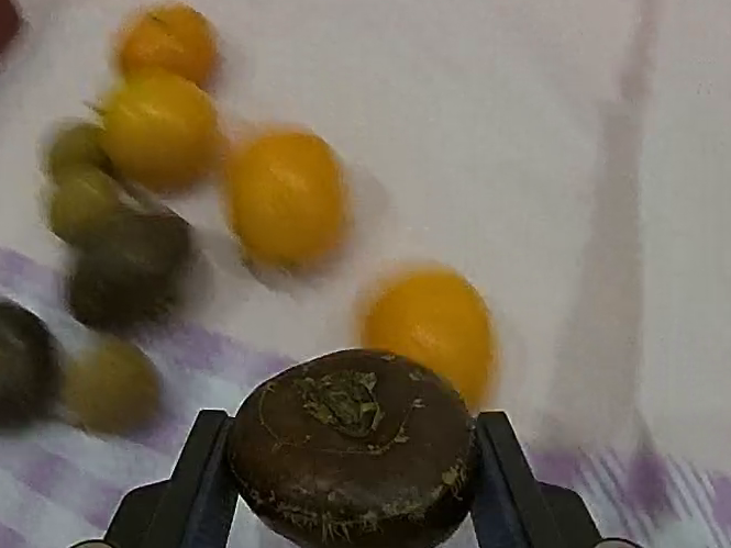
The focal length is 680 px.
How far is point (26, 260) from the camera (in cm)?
20.7
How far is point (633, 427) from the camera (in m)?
0.160
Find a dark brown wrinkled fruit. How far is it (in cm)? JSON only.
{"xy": [351, 455], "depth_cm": 9.8}
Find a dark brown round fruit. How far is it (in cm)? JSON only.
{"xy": [2, 361], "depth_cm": 16.6}
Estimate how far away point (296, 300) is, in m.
0.193
